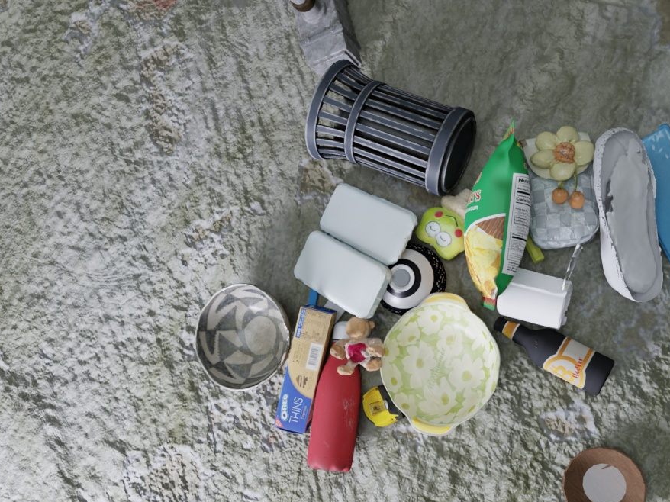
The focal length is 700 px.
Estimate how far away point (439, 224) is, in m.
1.10
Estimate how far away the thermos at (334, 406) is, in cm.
113.6
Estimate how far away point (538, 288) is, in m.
0.99
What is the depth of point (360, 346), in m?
1.06
